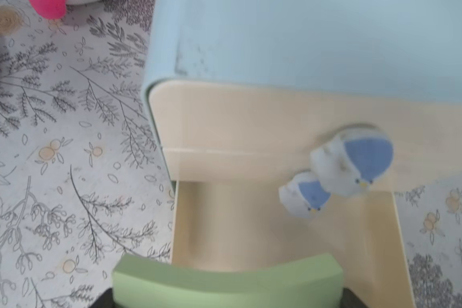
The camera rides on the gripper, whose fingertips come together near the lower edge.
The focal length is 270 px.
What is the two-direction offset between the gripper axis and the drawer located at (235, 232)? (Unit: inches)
Right by 0.2in; down by 3.0in.
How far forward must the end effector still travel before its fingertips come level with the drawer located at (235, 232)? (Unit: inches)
About 4.6in.
